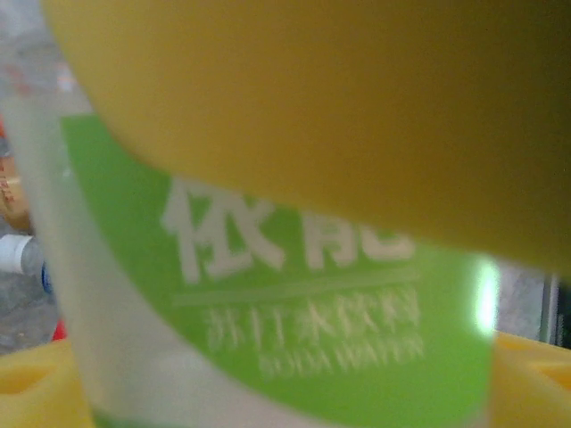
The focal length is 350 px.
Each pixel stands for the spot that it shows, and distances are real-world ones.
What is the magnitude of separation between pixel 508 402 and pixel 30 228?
1.178ft

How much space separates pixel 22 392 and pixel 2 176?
0.957 ft

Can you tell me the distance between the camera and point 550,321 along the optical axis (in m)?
0.400

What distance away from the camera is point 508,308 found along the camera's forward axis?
1.313 ft

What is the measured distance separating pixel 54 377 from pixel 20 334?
28.4 cm

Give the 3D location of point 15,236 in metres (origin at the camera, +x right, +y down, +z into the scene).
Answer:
(-0.222, 0.018, 0.280)

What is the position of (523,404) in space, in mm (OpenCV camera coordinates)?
(45, 36, 66)

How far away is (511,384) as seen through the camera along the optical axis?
0.229 feet

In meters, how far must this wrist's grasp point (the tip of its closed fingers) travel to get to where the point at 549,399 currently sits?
0.055

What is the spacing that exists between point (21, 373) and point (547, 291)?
0.514 meters

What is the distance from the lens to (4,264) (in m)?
0.272

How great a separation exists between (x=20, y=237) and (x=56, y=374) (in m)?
0.274

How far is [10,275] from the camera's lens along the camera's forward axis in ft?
0.983

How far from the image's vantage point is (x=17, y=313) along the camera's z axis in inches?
11.30

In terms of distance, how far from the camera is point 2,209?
27.9 cm

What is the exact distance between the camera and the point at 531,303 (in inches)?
16.21

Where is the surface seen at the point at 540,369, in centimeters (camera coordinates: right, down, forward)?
(4.8, 2.9, 6.6)

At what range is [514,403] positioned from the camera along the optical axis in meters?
0.069
